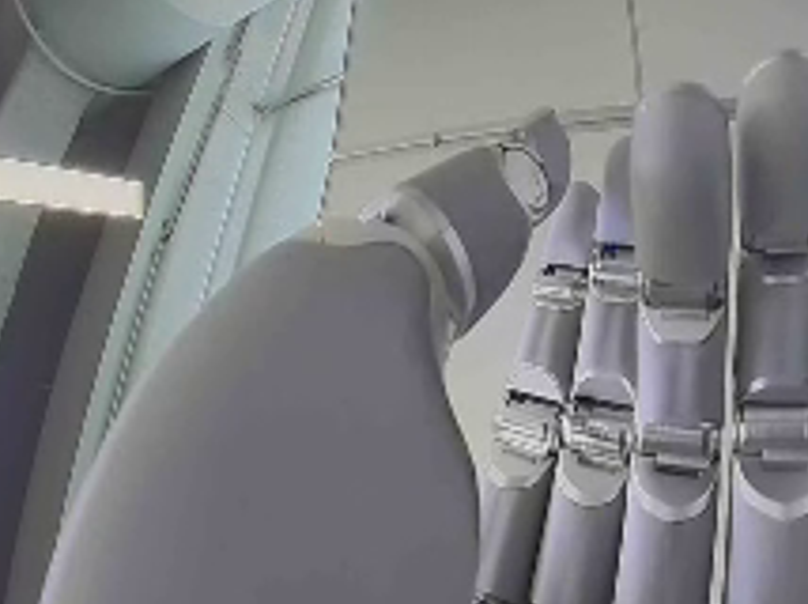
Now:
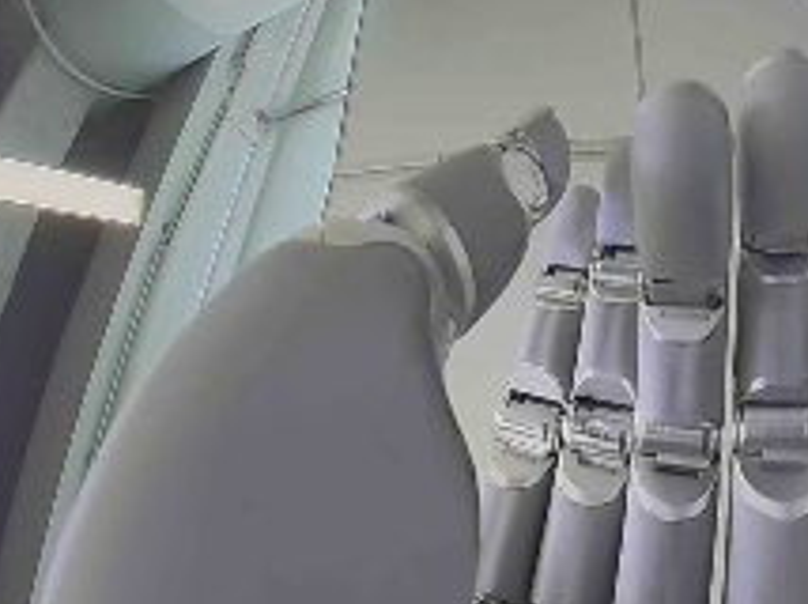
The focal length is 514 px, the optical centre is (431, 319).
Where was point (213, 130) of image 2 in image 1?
[209, 122]
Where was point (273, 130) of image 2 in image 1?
[269, 120]
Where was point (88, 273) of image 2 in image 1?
[92, 269]
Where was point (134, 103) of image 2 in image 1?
[130, 100]
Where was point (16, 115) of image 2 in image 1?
[14, 116]
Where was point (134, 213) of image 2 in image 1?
[134, 207]
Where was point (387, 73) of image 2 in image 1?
[381, 56]
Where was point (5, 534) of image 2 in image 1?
[17, 537]
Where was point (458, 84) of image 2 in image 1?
[454, 63]
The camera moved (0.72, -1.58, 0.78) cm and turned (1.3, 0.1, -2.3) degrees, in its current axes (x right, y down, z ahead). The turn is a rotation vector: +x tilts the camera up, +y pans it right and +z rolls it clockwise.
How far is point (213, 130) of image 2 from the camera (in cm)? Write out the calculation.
In image 1: (209, 122)
Lens distortion: too large to triangulate
Depth: about 179.7 cm
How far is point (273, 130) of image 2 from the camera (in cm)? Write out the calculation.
In image 1: (269, 120)
Lens distortion: too large to triangulate
Depth: about 189.3 cm
